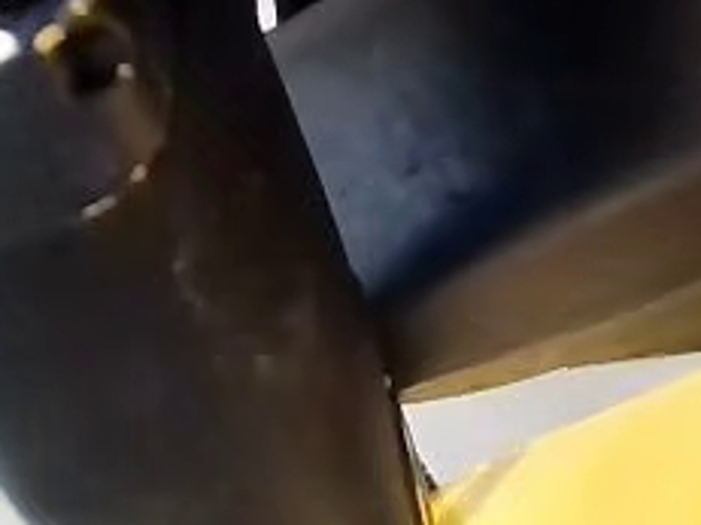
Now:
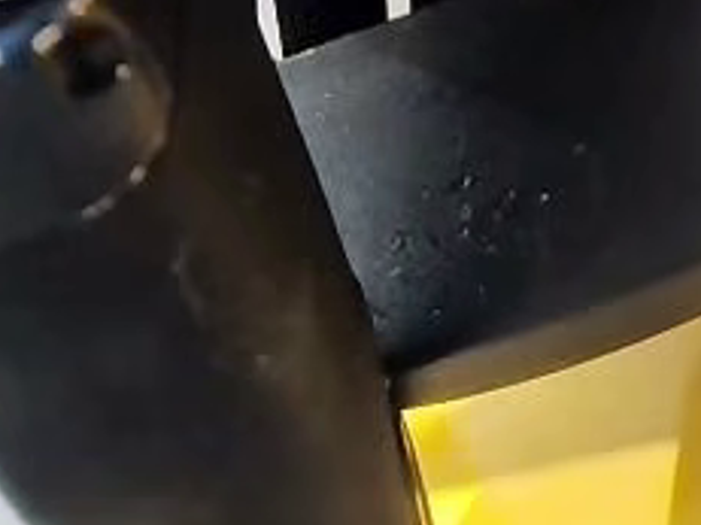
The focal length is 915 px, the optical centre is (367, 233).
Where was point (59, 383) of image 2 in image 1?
on the gripper
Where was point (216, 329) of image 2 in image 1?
on the gripper
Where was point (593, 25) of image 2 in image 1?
moved
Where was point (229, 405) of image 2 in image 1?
on the gripper
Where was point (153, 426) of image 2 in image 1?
on the gripper
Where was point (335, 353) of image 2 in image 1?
on the gripper
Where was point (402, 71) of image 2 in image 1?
moved
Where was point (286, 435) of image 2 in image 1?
on the gripper
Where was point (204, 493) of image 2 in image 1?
on the gripper
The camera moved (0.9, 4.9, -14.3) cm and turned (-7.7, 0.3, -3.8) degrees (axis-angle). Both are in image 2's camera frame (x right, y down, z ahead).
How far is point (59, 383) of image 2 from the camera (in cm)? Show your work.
In image 1: it moves with the camera, so can't triangulate
Depth ≈ 6.4 cm
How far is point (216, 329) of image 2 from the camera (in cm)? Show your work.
In image 1: it moves with the camera, so can't triangulate
Depth ≈ 6.5 cm
